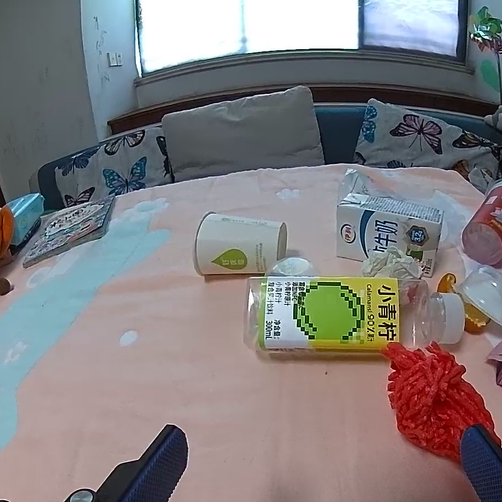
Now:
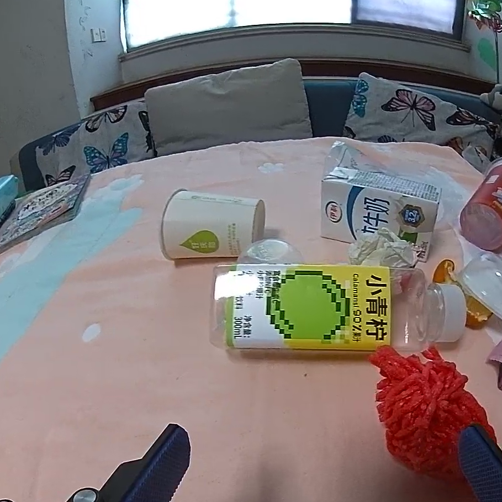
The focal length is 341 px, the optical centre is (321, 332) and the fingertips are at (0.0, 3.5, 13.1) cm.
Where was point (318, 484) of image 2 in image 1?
[337, 464]
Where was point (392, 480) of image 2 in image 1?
[402, 458]
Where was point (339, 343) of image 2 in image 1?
[356, 342]
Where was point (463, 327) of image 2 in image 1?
[462, 330]
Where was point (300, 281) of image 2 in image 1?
[322, 291]
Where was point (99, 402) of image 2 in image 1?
[137, 397]
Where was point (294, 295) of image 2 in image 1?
[317, 302]
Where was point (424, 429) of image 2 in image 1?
[429, 407]
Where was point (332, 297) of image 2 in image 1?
[349, 304]
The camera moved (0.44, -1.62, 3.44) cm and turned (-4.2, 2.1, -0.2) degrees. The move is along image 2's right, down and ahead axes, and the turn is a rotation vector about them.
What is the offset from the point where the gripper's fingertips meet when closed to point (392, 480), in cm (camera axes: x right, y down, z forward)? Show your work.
In image 1: (402, 458)
Lens distortion: large, but it has little effect on this depth
With the camera's turn undone = (402, 458) rotated by (4.2, -2.1, 0.2) degrees = (387, 430)
Parallax in y = 430 - 480 = -50 px
Pixels from centre = 430 - 332 = 98 px
Depth = (focal length * move down - pixels from centre * move ahead) / parallax = (341 * (-1.62) - 98 * 3.44) / (-50) = (-552.42 - 337.12) / (-50) = -889.54 / (-50) = 17.8 cm
Right of the camera: about 4.0 cm
Down from the camera: about 8.4 cm
From the fingertips = (right, down, depth) - fingertips = (4.0, 8.4, 17.8) - (0.0, 3.5, 13.1) = (4.0, 4.9, 4.7) cm
Between the fingers? no
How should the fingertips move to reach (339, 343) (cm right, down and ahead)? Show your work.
In image 1: (356, 342)
Lens distortion: small
With the camera's turn undone = (356, 342) rotated by (4.2, -2.1, 0.2) degrees = (343, 317)
Parallax in y = 317 - 343 = -26 px
Pixels from centre = 317 - 332 = -15 px
Depth = (focal length * move down - pixels from centre * move ahead) / parallax = (341 * (-1.62) - (-15) * 3.44) / (-26) = (-552.42 - (-51.6)) / (-26) = -500.82 / (-26) = 19.3 cm
Right of the camera = (x - centre x) * depth / focal length = (339 - 321) * 19.3 / 341 = 1.0 cm
Down from the camera = (y - centre y) * depth / focal length = (343 - 332) * 19.3 / 341 = 0.6 cm
From the fingertips = (right, down, depth) - fingertips = (1.0, 0.6, 19.3) - (0.0, 3.5, 13.1) = (1.0, -2.9, 6.2) cm
Between the fingers? no
